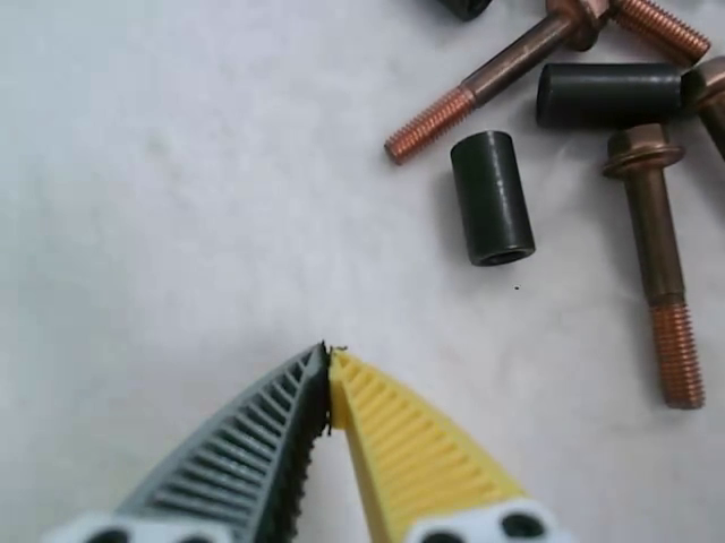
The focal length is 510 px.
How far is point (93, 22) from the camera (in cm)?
20.0
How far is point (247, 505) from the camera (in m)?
0.08
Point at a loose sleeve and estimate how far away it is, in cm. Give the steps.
Location: (493, 198)
Endpoints: (476, 134), (504, 262)
Span in the image = √((504 − 476)² + (262 − 134)²) = 131 px
Actual span ≈ 3.7 cm
Distance from the camera = focal length × actual span ÷ span in the image = 510 × 3.7 ÷ 131 = 14.4 cm
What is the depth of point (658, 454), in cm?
13.3
